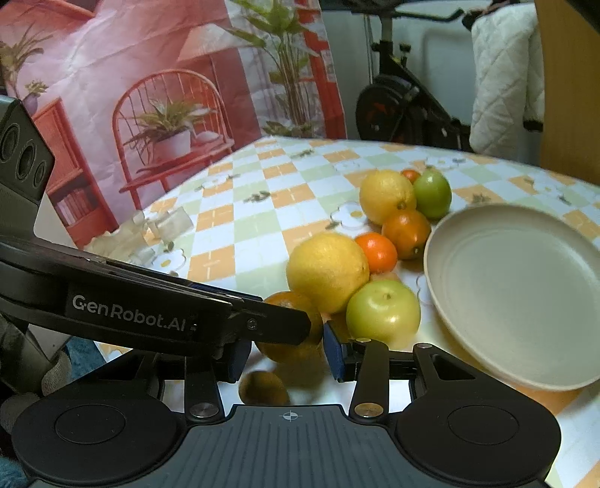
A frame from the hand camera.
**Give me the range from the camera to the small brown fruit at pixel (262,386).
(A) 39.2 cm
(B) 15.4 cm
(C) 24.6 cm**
B

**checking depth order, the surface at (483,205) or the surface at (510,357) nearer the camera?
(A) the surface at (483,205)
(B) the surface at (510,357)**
B

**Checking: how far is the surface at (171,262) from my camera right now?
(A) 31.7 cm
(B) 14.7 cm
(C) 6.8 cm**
A

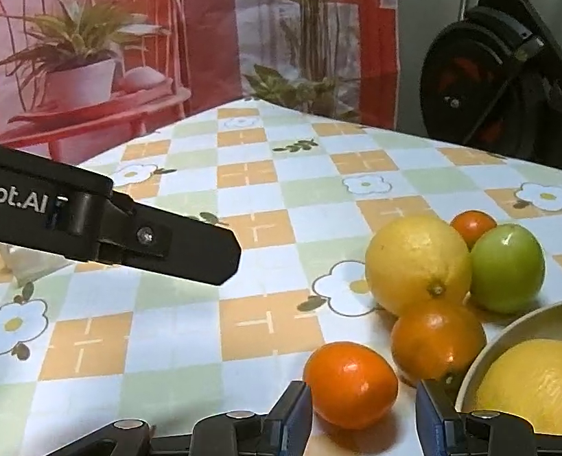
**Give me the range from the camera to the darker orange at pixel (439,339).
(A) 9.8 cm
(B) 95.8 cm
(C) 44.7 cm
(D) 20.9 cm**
D

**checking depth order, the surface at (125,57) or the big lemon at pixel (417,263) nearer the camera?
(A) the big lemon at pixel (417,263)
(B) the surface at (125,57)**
A

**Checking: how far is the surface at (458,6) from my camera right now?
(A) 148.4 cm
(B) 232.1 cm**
A

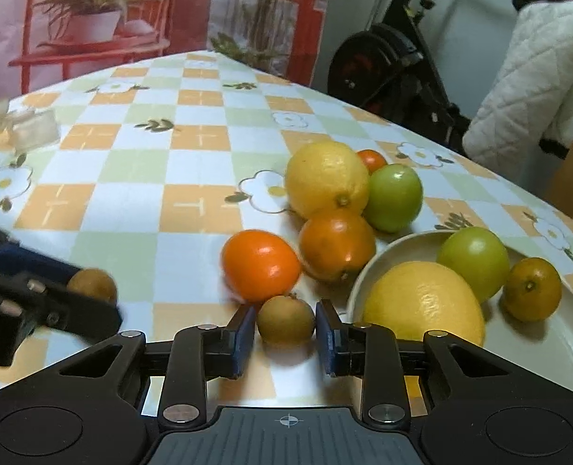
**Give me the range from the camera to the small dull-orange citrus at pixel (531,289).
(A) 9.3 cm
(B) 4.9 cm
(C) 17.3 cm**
C

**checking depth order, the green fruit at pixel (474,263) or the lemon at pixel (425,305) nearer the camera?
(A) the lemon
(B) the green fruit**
A

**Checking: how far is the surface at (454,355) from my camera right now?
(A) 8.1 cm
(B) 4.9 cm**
A

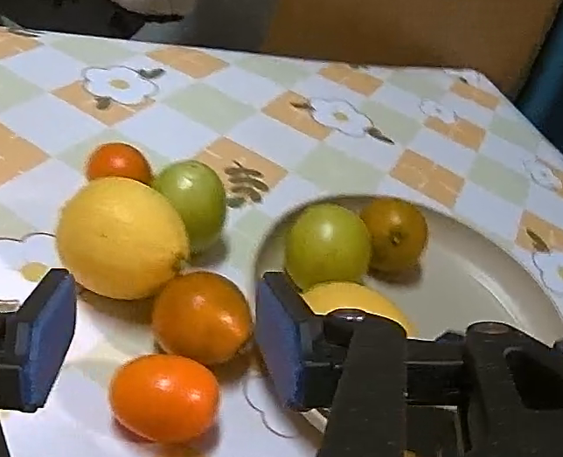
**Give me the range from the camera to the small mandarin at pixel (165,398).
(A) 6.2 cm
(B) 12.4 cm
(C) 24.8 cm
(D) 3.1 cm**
C

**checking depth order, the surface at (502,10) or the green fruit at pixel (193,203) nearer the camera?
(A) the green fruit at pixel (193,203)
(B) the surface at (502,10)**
A

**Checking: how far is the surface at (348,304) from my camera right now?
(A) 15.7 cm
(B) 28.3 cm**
B

